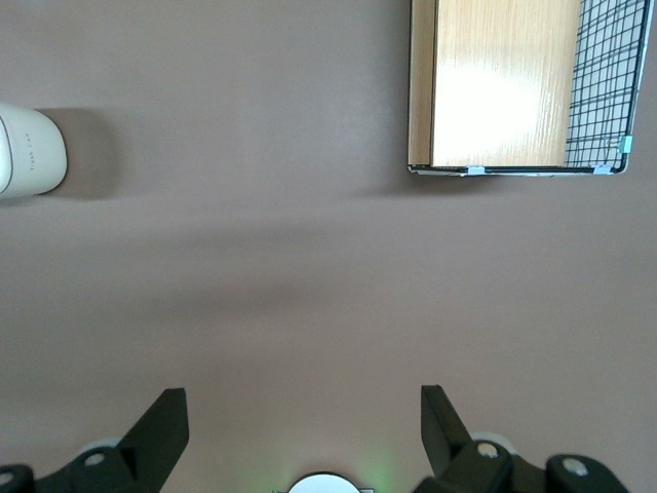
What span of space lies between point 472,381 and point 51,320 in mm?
723

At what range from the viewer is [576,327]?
66.4 cm

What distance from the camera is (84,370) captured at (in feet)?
2.22

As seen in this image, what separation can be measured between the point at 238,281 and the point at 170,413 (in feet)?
1.74

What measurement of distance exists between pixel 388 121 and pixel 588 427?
649 millimetres

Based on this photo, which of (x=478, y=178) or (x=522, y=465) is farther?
(x=478, y=178)

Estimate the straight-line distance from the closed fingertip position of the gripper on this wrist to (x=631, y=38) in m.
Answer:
0.42

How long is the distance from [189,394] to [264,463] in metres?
0.19

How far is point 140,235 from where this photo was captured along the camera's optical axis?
627 millimetres

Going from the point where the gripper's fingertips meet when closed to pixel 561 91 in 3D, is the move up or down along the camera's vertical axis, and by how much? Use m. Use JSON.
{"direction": "up", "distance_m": 0.225}

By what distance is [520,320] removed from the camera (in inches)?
26.02

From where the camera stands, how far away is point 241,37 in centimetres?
56.5

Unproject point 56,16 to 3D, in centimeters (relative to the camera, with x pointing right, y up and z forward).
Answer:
(-39.1, 32.6, 55.6)

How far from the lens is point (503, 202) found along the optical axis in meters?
0.62

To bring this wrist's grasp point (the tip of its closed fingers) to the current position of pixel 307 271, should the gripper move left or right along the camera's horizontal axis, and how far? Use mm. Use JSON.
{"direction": "left", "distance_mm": 32}

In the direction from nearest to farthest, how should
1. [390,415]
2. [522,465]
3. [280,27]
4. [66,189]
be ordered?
1. [522,465]
2. [280,27]
3. [66,189]
4. [390,415]

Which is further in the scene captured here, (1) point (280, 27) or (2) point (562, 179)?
(2) point (562, 179)

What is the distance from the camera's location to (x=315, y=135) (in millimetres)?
595

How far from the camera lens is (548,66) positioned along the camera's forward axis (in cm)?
42.8

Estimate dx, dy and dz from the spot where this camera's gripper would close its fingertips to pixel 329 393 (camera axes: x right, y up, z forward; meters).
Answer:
(0.003, -0.202, 0.533)

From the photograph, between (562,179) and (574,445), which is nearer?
(562,179)

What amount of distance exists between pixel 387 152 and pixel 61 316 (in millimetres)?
600

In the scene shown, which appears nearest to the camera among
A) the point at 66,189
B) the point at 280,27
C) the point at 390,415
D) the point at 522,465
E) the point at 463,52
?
the point at 522,465

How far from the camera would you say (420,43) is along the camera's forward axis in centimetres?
54.7

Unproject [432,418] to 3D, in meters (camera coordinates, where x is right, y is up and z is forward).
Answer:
(0.030, -0.052, 0.118)

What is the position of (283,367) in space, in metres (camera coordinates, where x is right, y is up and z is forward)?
(-0.084, -0.205, 0.677)

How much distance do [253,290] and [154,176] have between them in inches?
9.22
